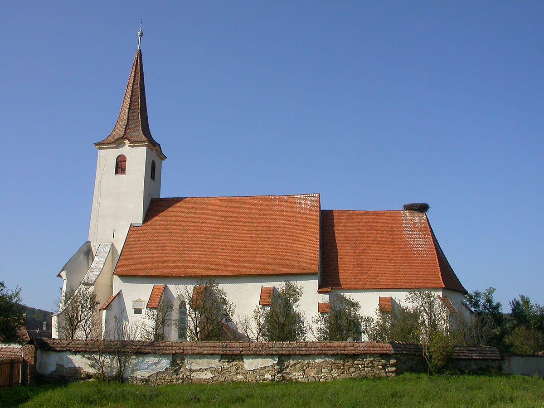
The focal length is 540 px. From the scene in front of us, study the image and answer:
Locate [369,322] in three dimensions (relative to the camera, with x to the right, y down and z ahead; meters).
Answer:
(4.28, 5.17, 23.48)

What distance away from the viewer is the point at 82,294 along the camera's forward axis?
24375 millimetres

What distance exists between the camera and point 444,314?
23.5 metres

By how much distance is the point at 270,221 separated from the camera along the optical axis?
2820 centimetres

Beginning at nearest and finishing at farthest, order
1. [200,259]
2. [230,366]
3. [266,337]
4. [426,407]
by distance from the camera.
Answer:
[426,407] < [230,366] < [266,337] < [200,259]

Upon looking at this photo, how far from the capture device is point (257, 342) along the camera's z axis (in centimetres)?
1609

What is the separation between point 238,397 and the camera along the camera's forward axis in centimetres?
1385

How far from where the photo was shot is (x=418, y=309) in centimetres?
2306

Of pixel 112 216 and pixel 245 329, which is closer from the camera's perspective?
pixel 245 329

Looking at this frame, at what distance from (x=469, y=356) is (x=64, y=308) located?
17.3 metres

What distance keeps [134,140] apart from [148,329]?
1078 centimetres

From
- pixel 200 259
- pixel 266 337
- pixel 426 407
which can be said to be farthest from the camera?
pixel 200 259

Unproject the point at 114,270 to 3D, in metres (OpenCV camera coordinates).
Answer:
(-7.94, 3.36, 26.97)

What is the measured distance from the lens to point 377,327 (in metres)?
22.9

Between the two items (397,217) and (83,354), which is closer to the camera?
(83,354)

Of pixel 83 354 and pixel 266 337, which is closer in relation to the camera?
pixel 83 354

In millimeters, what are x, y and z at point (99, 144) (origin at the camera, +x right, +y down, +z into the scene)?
(-9694, -3325, 30156)

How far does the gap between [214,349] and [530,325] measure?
23.0m

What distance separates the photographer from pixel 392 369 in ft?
51.8

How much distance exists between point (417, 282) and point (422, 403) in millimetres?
12377

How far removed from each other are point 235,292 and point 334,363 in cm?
1054

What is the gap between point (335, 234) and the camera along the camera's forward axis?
1108 inches

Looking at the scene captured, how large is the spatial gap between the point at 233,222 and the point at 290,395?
15307 millimetres
